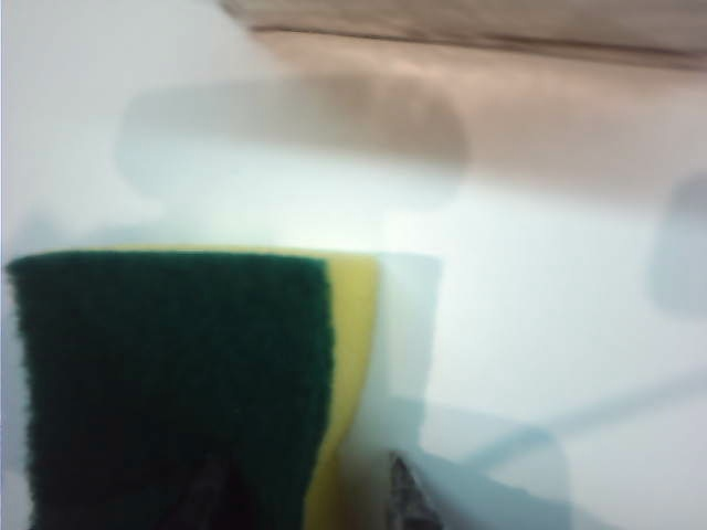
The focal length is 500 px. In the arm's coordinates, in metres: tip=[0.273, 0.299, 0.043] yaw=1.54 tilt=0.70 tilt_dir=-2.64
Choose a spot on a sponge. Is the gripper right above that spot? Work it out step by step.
Sponge: at (170, 359)
Going straight down, the gripper lands at: (312, 458)
Offset right in the picture ≈ -0.030 m
Offset up in the picture ≈ 0.017 m
Picture right, in the arm's axes = (cos(yaw), sin(yaw)) = (cos(1.54), sin(1.54)) = (0.031, 1.000)
Picture up, in the arm's axes = (-sin(yaw), cos(yaw)) = (-1.000, 0.031)
Move = offset right · picture right + offset up · picture up = -0.030 · (0.031, 1.000) + 0.017 · (-1.000, 0.031) = (-0.018, -0.029) m
New position = tip + move = (0.273, 0.299) + (-0.018, -0.029) = (0.255, 0.270) m
Length of the move = √((-0.018)² + (-0.029)²) = 0.034 m
Lined up (within 0.02 m)? 0.034 ≥ 0.02, so no
